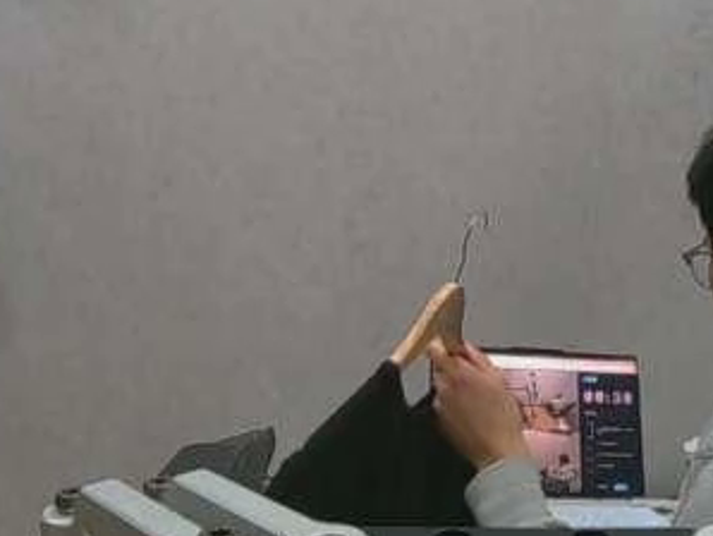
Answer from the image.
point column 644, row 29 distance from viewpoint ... 170 cm
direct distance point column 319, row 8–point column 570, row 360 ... 76 cm
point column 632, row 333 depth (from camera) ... 168 cm
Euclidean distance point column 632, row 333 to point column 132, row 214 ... 91 cm
